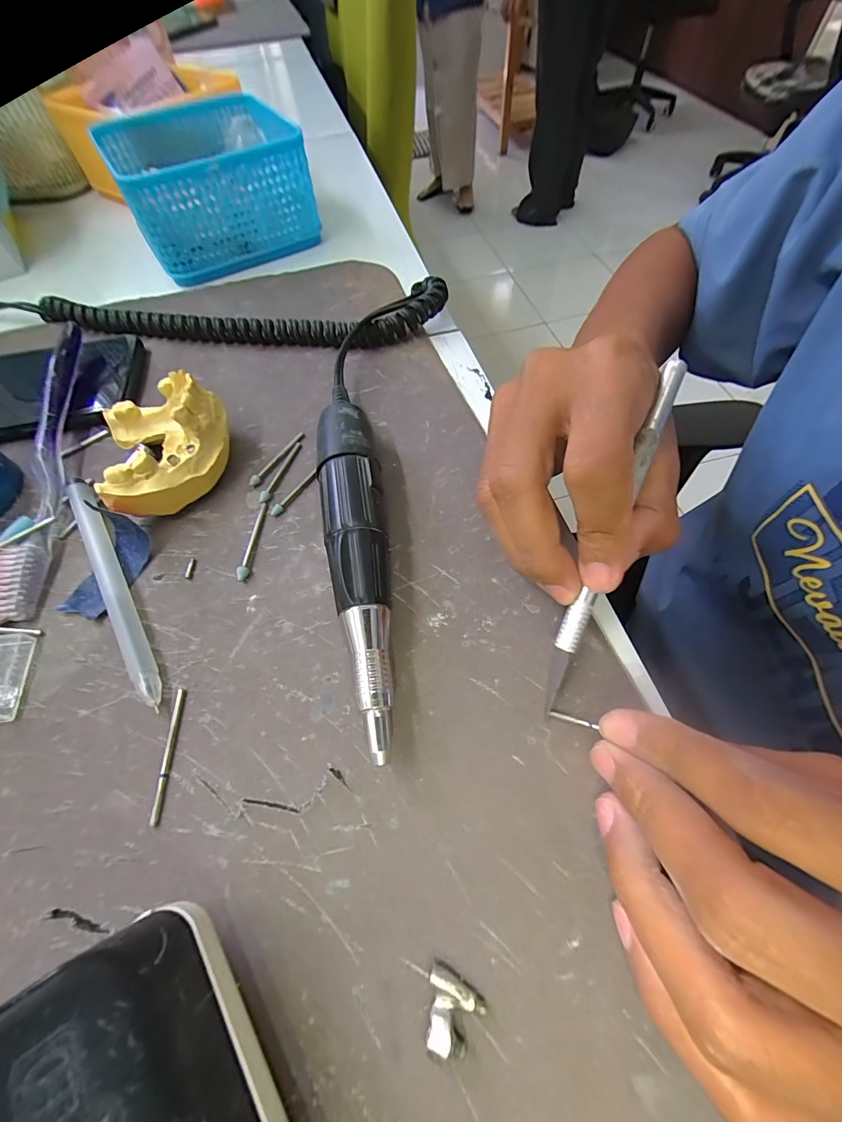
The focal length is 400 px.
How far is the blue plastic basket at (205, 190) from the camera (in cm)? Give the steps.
Edges: (125, 203), (304, 142)
True size across the view ≈ 15.1 cm
Size in the image = √((304 - 125)² + (203 - 142)²) = 189 px
Distance = focal length · true size / size in the image = 400 · 15.1 / 189 = 32.0 cm
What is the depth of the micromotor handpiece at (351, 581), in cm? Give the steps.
Edges: (341, 399), (382, 764)
True size across the view ≈ 15.5 cm
Size in the image = √((382 - 341)² + (764 - 399)²) = 367 px
Distance = focal length · true size / size in the image = 400 · 15.5 / 367 = 16.9 cm
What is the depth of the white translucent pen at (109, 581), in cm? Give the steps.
Edges: (78, 481), (157, 709)
True size across the view ≈ 10.5 cm
Size in the image = √((157 - 78)² + (709 - 481)²) = 241 px
Distance = focal length · true size / size in the image = 400 · 10.5 / 241 = 17.4 cm
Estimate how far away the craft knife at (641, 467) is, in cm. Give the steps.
Edges: (665, 364), (575, 726)
True size across the view ≈ 13.8 cm
Size in the image = √((665 - 575)² + (726 - 364)²) = 373 px
Distance = focal length · true size / size in the image = 400 · 13.8 / 373 = 14.8 cm
